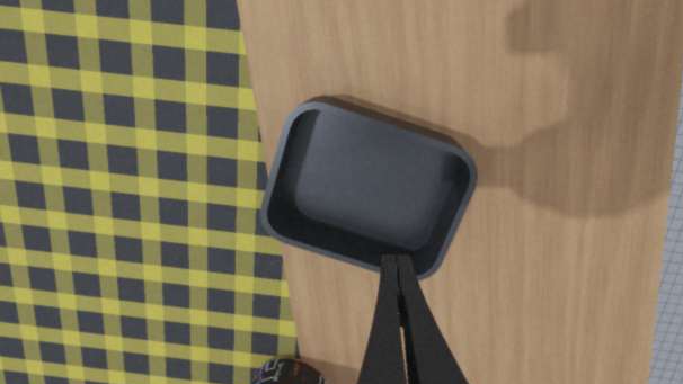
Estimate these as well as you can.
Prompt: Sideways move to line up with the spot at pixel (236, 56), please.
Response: left by 0.106 m

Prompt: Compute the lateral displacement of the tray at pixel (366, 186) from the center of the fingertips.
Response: left by 0.014 m

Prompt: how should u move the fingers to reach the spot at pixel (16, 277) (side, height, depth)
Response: left by 0.313 m, down by 0.101 m, forward by 0.131 m

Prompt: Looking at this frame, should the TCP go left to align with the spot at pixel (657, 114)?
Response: no

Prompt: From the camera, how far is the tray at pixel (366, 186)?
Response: 0.263 m

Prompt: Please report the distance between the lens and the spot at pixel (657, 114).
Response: 0.243 m

